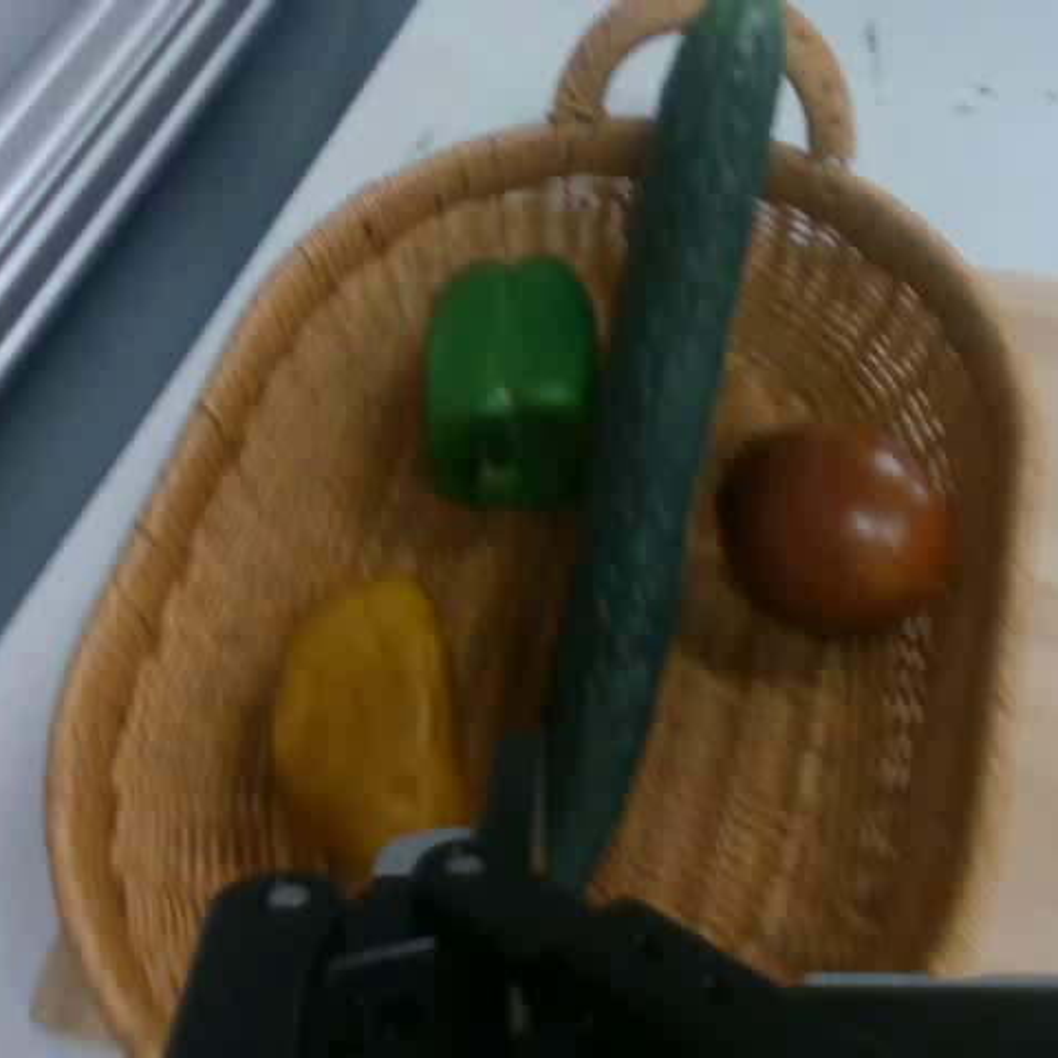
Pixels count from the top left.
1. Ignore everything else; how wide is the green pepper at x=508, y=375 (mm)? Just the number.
57
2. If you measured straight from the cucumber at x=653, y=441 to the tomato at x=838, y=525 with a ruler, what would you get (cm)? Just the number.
6.2
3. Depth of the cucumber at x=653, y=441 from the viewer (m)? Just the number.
0.408
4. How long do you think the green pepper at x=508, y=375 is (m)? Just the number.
0.084
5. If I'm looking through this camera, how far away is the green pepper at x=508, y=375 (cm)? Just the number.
43.4
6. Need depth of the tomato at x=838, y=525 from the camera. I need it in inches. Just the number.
16.1
